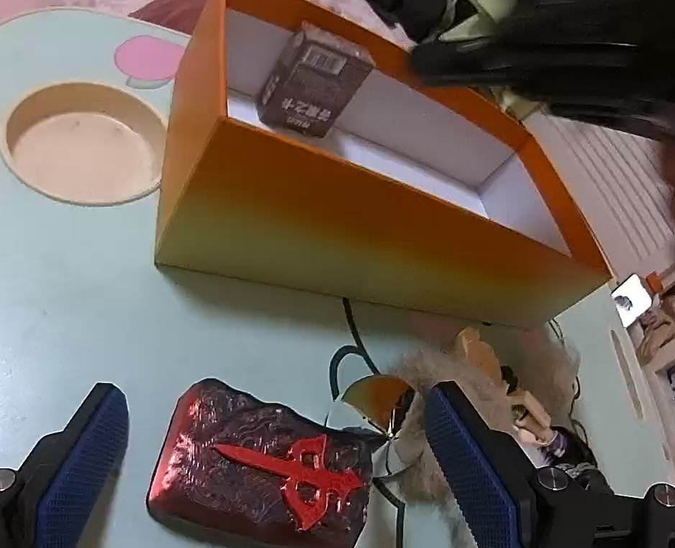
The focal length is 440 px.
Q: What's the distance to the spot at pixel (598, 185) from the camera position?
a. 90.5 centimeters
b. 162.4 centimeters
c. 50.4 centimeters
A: a. 90.5 centimeters
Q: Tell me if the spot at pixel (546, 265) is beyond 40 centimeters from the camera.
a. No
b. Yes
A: a. No
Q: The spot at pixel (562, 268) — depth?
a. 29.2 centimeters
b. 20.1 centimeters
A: b. 20.1 centimeters
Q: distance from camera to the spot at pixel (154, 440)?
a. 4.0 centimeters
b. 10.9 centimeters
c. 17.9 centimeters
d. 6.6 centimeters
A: b. 10.9 centimeters
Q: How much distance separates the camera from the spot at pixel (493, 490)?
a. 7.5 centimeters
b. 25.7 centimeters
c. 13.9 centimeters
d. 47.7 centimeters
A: a. 7.5 centimeters
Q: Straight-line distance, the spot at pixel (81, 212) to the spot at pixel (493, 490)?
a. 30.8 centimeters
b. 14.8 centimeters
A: b. 14.8 centimeters
